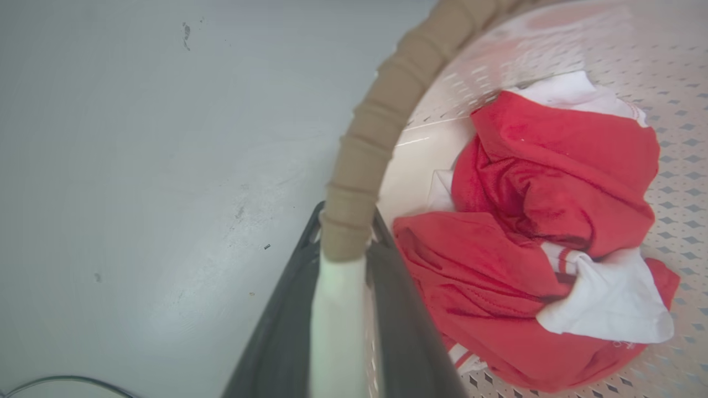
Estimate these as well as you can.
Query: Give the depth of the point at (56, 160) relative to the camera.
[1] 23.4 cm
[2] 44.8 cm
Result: [1]
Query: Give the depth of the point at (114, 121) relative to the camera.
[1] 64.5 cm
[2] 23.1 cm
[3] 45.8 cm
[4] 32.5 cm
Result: [2]
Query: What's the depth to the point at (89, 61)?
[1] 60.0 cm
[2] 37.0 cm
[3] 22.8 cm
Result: [3]
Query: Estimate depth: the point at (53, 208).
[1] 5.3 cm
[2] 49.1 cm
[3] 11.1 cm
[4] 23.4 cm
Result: [4]
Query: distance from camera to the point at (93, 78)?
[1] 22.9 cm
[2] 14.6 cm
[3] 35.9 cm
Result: [1]
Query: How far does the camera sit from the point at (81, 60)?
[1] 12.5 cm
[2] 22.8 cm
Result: [2]
